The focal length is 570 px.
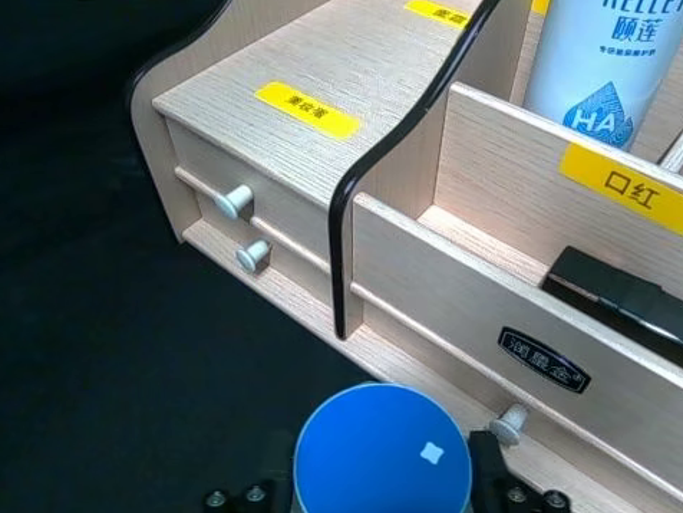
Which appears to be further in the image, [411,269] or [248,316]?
[248,316]

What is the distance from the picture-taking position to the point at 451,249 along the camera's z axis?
6.96 inches

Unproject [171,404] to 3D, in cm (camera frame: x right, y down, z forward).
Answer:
(-7.2, 6.3, 24.0)

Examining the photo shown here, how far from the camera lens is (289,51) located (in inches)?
10.51

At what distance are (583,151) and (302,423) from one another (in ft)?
0.49

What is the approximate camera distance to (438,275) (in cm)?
18.5

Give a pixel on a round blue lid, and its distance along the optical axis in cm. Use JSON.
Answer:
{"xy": [383, 469], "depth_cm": 16.6}

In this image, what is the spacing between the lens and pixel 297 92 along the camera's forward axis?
9.65 inches

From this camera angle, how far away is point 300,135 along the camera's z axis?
226 mm

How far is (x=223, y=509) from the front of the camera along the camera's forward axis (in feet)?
0.43

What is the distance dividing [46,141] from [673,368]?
36.2cm

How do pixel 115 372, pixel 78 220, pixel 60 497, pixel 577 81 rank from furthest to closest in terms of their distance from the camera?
pixel 78 220 → pixel 115 372 → pixel 60 497 → pixel 577 81

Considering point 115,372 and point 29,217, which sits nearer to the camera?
point 115,372

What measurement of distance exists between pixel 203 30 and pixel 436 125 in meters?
0.11

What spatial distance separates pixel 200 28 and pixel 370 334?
0.15 metres

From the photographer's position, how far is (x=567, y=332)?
0.16 m

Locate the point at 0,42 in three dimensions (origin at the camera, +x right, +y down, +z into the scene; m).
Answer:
(-0.262, -0.164, 0.442)

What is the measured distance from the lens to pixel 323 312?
10.35 inches
